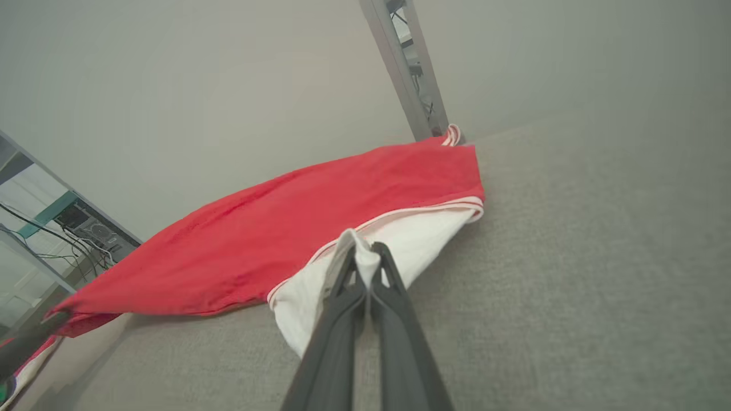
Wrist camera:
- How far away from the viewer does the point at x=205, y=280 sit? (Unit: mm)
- 244 mm
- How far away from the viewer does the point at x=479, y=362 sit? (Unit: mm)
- 133 mm
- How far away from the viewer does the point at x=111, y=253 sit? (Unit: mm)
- 1337 mm
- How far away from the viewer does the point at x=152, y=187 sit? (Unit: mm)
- 747 mm
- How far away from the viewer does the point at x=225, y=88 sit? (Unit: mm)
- 535 mm
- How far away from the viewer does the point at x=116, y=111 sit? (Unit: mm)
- 600 mm
